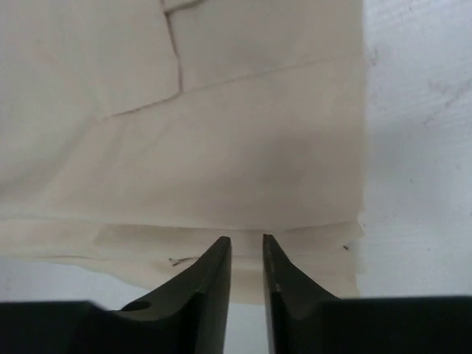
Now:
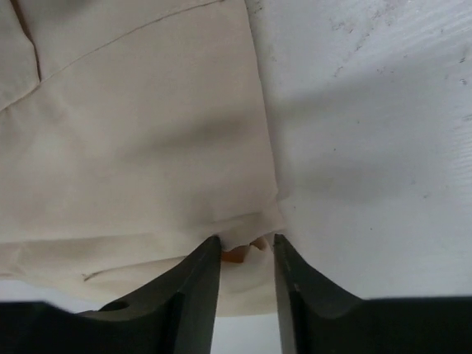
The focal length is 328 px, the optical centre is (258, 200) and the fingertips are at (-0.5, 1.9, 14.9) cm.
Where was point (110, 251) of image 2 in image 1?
[200, 241]
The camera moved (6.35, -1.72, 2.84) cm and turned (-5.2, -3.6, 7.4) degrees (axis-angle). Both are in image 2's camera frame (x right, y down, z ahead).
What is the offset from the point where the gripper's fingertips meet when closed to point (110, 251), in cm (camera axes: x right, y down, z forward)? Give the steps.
Same point in image 1: (200, 241)
Lens distortion: small
With the camera's turn undone = (200, 241) rotated by (5.2, 3.6, -7.4) degrees = (225, 217)
Disparity in x = 225 - 110 = 115 px
Pixels from centre = 225 - 258 = -33 px
Depth = (focal length · move right - pixels from centre · move ahead) / disparity = (328 · 6.35 - (-33) · 2.84) / 115 = (2082.8 - (-93.72)) / 115 = 2176.52 / 115 = 18.9 cm
Right of the camera = (x - centre x) · depth / focal length = (110 - 258) · 18.9 / 328 = -8.5 cm
Down from the camera = (y - centre y) · depth / focal length = (251 - 200) · 18.9 / 328 = 2.9 cm
Offset = (right, down, depth) - fingertips = (-8.5, 2.9, 18.9) - (-0.5, 1.9, 14.9) = (-8.0, 1.0, 4.0) cm
Between the fingers? no
